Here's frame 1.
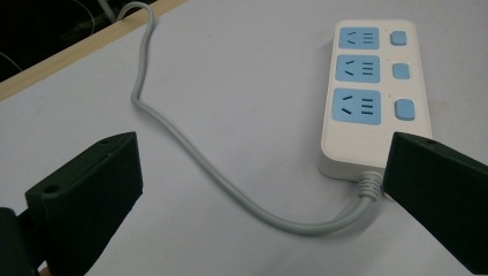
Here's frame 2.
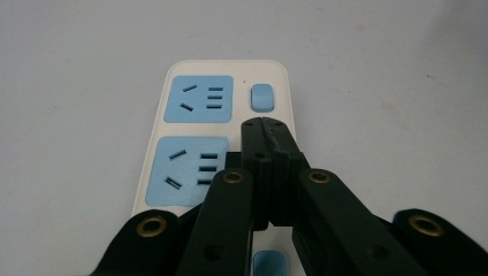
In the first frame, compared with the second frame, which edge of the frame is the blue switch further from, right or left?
left
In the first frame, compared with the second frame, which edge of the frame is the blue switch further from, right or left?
left
